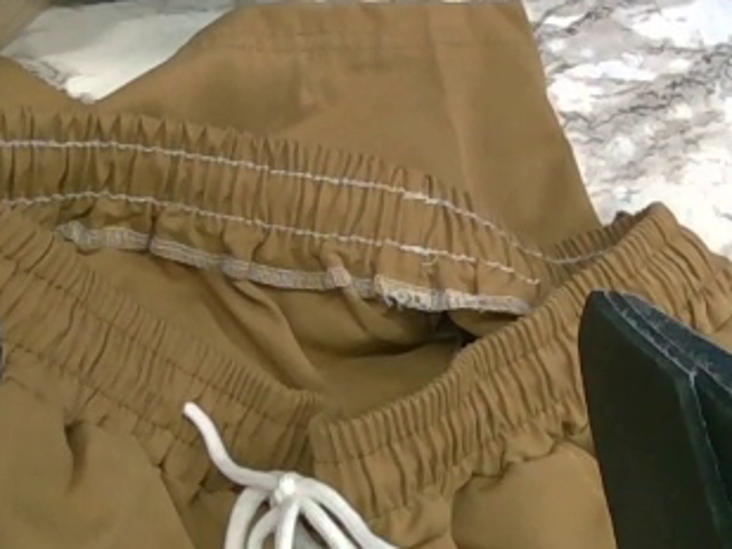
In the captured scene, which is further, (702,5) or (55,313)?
(702,5)

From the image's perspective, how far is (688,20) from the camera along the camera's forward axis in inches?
18.94

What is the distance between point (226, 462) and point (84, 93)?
0.147 m

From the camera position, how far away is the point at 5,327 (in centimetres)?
26.9

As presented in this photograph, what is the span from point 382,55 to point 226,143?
98mm

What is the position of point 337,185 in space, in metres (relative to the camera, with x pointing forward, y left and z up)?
(0.338, 0.010, 0.030)

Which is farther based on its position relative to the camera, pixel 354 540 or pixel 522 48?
pixel 522 48

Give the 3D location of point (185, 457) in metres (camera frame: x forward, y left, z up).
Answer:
(0.315, 0.055, -0.055)

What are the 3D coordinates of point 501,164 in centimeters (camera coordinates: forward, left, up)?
(41.0, -5.4, 4.5)

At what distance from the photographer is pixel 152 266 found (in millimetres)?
346

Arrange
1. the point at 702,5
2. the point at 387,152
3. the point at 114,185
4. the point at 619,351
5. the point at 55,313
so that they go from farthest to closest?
the point at 702,5 → the point at 387,152 → the point at 114,185 → the point at 55,313 → the point at 619,351

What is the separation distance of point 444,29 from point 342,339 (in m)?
0.145

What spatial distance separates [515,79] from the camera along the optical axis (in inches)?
16.52

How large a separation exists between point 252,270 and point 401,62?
0.117m

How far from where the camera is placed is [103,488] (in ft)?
0.920

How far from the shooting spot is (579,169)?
0.431 meters

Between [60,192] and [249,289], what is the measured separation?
2.70 inches

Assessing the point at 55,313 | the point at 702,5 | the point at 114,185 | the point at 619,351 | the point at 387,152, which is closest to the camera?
the point at 619,351

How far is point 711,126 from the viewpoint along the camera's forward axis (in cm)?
46.5

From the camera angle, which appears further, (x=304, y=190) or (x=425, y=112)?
(x=425, y=112)

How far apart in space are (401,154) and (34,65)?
14.0cm

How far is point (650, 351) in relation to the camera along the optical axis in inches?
4.75

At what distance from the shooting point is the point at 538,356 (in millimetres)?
323
